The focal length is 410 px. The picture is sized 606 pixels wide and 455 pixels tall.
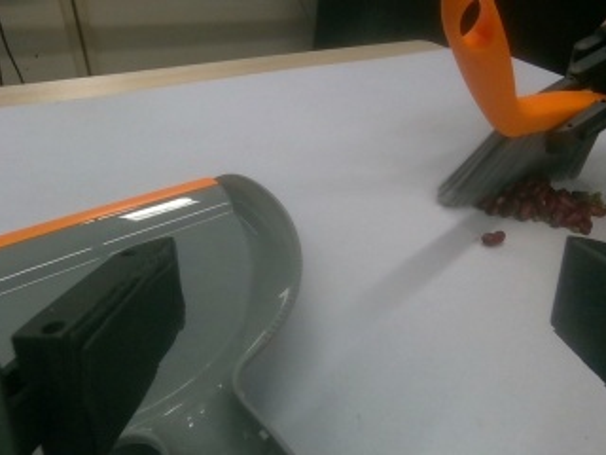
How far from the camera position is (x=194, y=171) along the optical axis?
0.920ft

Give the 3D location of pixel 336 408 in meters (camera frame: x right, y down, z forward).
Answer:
(0.013, 0.071, 0.161)

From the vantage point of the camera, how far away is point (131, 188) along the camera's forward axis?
0.849 ft

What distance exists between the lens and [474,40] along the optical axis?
0.20 m

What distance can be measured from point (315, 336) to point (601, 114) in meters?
0.22

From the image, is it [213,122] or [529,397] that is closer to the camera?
[529,397]

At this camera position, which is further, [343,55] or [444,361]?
[343,55]

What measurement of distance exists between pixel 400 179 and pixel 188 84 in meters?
0.22

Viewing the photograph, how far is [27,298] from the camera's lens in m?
0.18

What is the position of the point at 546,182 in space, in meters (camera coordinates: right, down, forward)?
(0.182, -0.033, 0.295)

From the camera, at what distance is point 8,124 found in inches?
11.90

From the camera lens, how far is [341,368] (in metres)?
0.17

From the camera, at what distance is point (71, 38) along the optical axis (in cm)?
124.8

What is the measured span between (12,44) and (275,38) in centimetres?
85.1

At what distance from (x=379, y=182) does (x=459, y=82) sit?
0.27m

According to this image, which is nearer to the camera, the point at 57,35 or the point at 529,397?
the point at 529,397

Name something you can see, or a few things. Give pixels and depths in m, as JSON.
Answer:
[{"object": "grey bristles", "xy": [510, 171], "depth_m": 0.280}, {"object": "pan", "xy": [203, 258], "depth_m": 0.216}]

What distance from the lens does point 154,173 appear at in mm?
273
